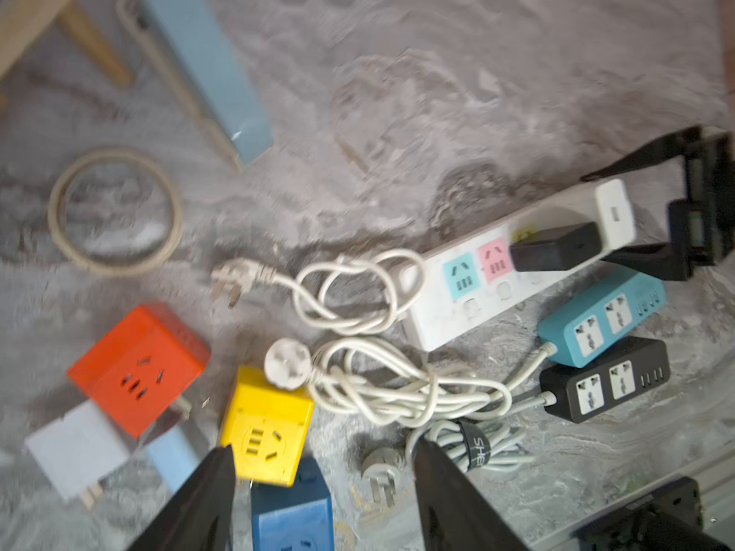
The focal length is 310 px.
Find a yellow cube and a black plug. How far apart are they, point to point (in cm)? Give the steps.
Yellow cube: pixel (265, 424), depth ≈ 21.9 cm
Black plug: pixel (555, 245), depth ≈ 26.3 cm
Difference in the image plane ≈ 26.8 cm
Depth difference = 26.3 − 21.9 = 4.4 cm
Straight-line distance = √(difference in the image plane² + depth difference²) = √(26.8² + 4.4²) = 27.2 cm
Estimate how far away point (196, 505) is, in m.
0.067
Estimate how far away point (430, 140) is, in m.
0.322
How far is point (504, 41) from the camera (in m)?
0.347
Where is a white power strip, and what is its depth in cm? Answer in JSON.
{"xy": [477, 290], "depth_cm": 29.8}
